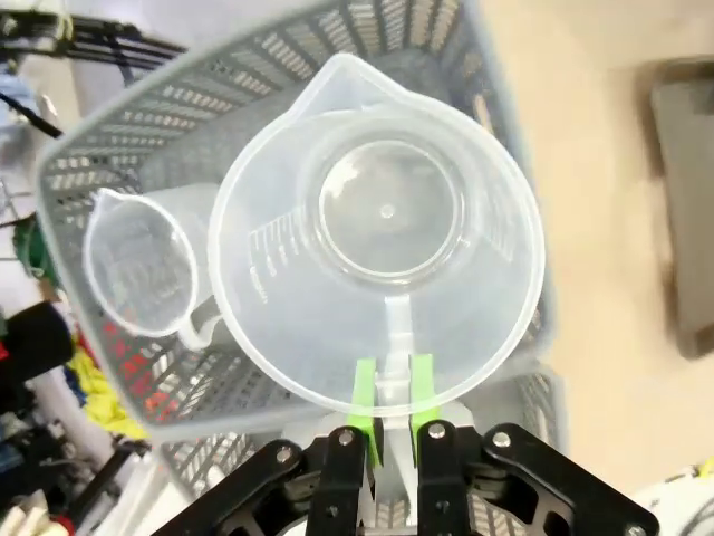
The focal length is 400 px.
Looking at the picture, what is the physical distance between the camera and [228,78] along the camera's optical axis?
231 millimetres

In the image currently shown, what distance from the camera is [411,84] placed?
0.287 m

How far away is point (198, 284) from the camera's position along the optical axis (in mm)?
239

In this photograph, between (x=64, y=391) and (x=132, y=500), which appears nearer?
(x=132, y=500)

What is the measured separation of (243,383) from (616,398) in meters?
0.370

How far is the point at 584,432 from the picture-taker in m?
0.373

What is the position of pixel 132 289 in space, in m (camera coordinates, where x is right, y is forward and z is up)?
(-0.168, 0.267, -0.011)

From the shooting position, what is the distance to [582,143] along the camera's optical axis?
11.40 inches

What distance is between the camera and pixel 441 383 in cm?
12.1

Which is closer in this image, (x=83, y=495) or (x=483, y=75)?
(x=483, y=75)

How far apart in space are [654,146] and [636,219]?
69mm

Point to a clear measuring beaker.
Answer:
[374,235]

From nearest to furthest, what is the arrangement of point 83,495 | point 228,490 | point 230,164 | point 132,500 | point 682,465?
1. point 228,490
2. point 230,164
3. point 682,465
4. point 83,495
5. point 132,500

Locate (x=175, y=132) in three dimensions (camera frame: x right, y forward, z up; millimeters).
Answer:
(-154, 301, 119)

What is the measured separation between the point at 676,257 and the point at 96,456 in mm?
2444

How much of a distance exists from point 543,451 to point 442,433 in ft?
0.091

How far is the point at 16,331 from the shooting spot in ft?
3.000

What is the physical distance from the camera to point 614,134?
11.12 inches
